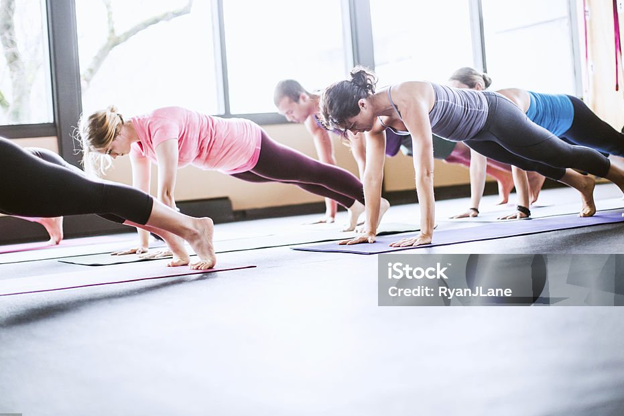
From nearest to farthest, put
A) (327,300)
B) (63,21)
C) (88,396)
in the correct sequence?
(88,396)
(327,300)
(63,21)

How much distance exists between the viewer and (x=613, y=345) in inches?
47.2

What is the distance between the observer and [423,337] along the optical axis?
1.31 metres

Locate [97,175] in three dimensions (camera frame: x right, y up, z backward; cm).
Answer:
(-155, 24, -478)

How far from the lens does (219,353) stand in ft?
4.14

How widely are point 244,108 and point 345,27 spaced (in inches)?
50.8

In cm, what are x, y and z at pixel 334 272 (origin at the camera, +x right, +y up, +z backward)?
(7, -21, -215)

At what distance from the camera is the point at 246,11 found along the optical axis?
580cm

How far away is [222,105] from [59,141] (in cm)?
139

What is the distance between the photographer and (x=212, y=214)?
541 cm

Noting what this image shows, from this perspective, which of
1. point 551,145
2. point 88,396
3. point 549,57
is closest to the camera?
point 88,396

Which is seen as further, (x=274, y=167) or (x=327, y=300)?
(x=274, y=167)

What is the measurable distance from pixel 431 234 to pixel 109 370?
1623 mm

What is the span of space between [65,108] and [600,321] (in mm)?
4449

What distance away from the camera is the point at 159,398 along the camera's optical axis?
102 centimetres

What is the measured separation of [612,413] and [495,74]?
6.24 metres

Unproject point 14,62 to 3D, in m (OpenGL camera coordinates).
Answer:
(-2.21, 1.08, -4.90)

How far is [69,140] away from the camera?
4.97 meters

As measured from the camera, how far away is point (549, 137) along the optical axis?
2.88 meters

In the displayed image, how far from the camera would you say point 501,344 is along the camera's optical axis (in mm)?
1242

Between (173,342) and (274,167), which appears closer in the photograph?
(173,342)

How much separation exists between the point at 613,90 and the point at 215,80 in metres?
3.50
